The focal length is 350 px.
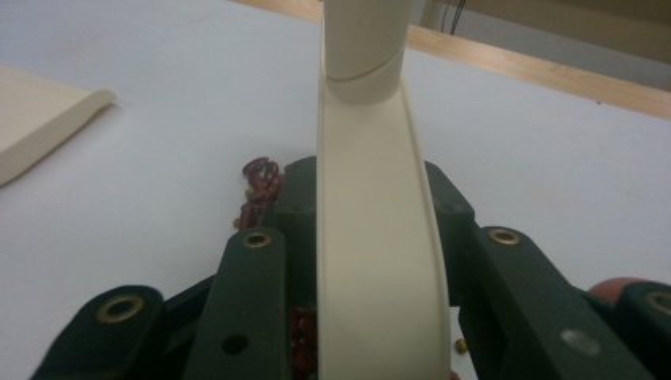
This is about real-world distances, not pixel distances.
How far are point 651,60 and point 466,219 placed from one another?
5.266ft

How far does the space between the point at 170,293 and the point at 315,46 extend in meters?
0.23

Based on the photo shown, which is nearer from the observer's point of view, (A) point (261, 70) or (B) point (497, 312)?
(B) point (497, 312)

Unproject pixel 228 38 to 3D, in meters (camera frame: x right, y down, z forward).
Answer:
(-0.091, -0.130, 0.295)

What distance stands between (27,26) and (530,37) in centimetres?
148.6

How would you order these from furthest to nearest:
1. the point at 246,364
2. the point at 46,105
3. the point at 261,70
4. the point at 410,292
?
the point at 261,70 → the point at 46,105 → the point at 410,292 → the point at 246,364

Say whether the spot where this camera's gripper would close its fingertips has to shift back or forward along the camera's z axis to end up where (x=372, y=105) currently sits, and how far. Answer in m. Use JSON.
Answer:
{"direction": "back", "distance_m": 0.019}

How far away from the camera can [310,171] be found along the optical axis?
9.9 centimetres

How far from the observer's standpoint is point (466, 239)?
3.08 inches

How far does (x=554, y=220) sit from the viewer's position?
196 mm

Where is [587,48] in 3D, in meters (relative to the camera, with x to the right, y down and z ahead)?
(0.920, -0.514, 1.241)

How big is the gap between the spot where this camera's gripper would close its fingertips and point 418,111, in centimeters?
16.3

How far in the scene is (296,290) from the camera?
0.08 meters

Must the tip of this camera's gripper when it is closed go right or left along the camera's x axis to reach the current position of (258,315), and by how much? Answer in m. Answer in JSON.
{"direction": "left", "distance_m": 0.021}

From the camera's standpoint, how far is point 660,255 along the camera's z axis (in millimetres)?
187

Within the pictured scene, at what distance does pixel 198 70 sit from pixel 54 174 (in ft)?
0.40

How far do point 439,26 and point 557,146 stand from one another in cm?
135.2

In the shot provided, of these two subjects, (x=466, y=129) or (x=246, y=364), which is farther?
(x=466, y=129)

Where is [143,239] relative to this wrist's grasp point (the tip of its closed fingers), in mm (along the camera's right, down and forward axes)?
(-101, 18, 52)

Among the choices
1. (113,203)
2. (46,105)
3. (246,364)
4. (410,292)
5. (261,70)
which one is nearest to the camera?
(246,364)

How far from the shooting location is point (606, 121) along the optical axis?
27.1cm

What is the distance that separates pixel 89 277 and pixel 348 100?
0.458 feet

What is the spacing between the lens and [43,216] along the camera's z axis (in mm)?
167

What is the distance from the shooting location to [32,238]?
159 millimetres

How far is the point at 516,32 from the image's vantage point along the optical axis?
1299mm

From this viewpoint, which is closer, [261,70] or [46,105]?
[46,105]

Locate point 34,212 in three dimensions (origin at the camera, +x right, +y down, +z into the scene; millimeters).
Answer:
(-148, 11, 168)
